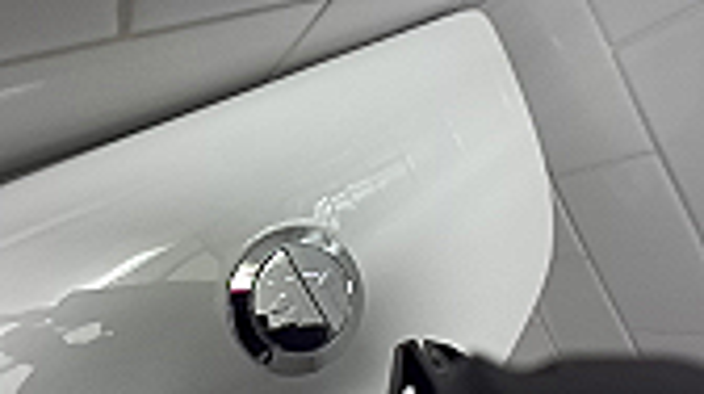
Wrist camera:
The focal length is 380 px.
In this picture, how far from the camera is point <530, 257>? I'd say 9.2 inches.
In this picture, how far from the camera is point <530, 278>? I'd say 8.8 inches.
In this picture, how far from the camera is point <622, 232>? I'd say 11.5 inches.
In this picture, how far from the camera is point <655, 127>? I'd say 9.7 inches.
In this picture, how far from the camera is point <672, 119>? I'd say 9.3 inches.
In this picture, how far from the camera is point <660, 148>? I'd say 9.8 inches.
